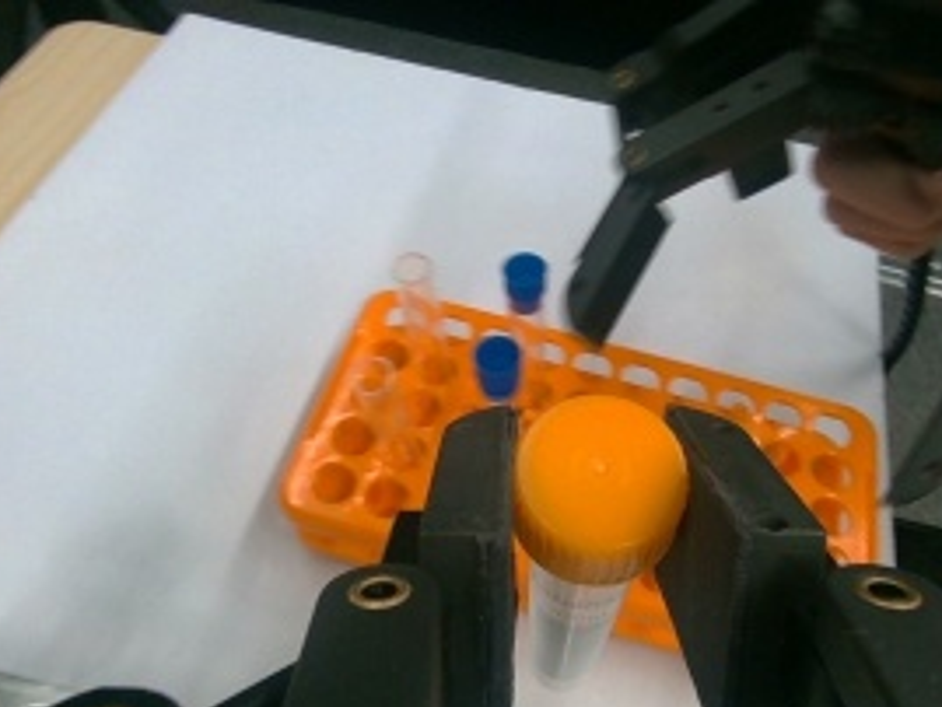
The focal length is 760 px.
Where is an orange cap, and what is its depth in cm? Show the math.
Location: (604, 470)
Edges: (600, 397), (600, 582)
Size in the image = 582 - 397 = 185 px
Actual size ~ 2.3 cm
Depth = focal length * actual size / size in the image = 760 * 2.3 / 185 = 9.4 cm
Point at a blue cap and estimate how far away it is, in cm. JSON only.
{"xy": [527, 271], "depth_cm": 27.3}
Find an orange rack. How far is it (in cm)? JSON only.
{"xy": [351, 484], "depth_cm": 31.4}
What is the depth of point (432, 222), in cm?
45.5
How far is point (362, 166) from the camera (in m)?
0.47
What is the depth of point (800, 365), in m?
0.42
